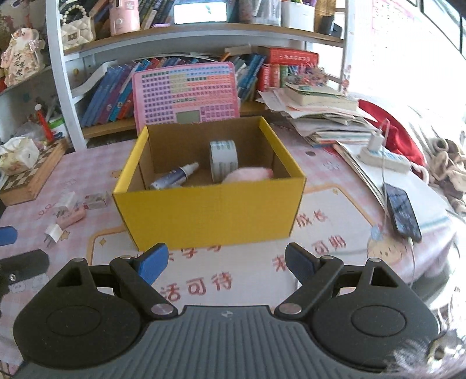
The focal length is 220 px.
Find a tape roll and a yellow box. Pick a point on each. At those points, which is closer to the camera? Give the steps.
Tape roll: pixel (223, 159), depth ≈ 38.5 cm
Yellow box: pixel (210, 204), depth ≈ 27.0 cm
Depths: 27.0 < 38.5
Closer to the camera: yellow box
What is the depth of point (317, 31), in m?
0.545
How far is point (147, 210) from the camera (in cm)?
26.7
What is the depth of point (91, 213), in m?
0.377
